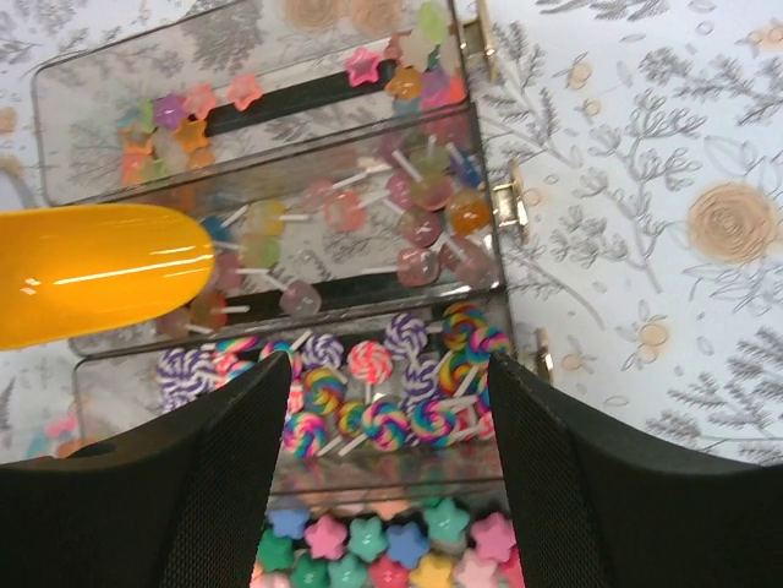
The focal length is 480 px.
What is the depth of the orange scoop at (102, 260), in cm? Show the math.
Physical span ≈ 5.8 cm
Edge pixels: (98, 205), (109, 328)
Span in the image = √((109 − 98)² + (328 − 205)²) = 123 px
Distance = focal length × physical span ÷ span in the image = 480 × 5.8 ÷ 123 = 22.6 cm
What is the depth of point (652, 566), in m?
0.061
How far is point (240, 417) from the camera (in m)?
0.103
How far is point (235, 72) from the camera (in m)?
0.296
